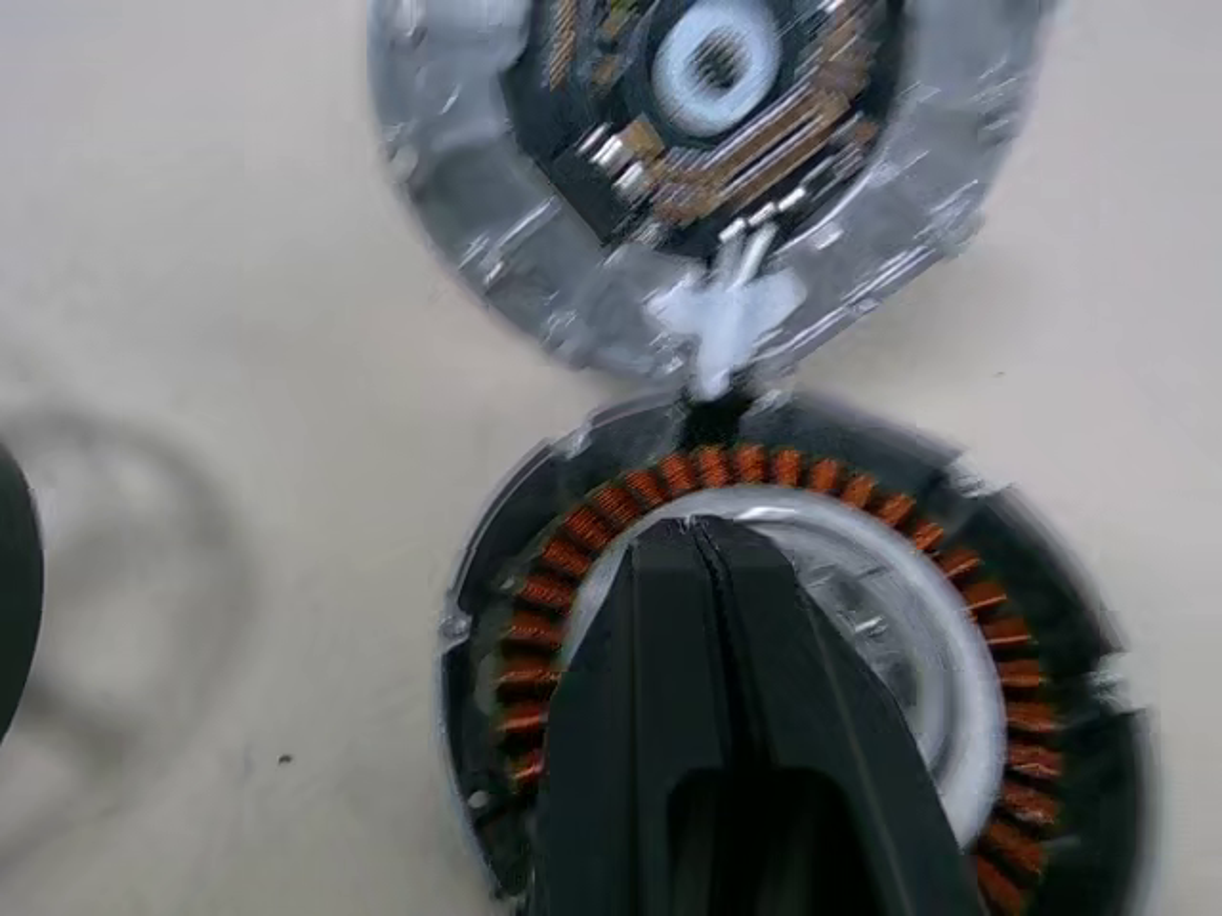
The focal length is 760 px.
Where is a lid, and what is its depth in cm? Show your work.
Pixel: (680, 186)
Endpoints: (405, 197), (982, 197)
Size in pixels = 982 - 405 = 577 px
Physical size ≈ 8.5 cm
Depth = focal length * physical size / size in pixels = 760 * 8.5 / 577 = 11.2 cm
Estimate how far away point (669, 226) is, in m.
0.113
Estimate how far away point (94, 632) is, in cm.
11.9
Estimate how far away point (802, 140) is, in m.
0.111
